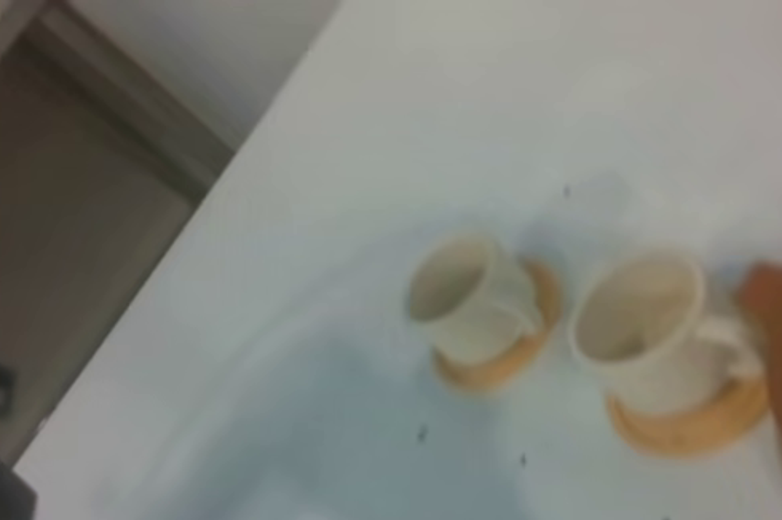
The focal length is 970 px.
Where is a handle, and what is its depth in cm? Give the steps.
Location: (723, 330)
Edge pixels: (709, 316), (760, 374)
Size in the image = sqrt((760 - 709)^2 + (374 - 316)^2) = 77 px
Actual size ≈ 2.8 cm
Distance = focal length * actual size / size in the image = 970 * 2.8 / 77 = 35.3 cm
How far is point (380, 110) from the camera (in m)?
0.622
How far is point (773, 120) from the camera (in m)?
0.393
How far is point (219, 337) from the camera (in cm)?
61.6
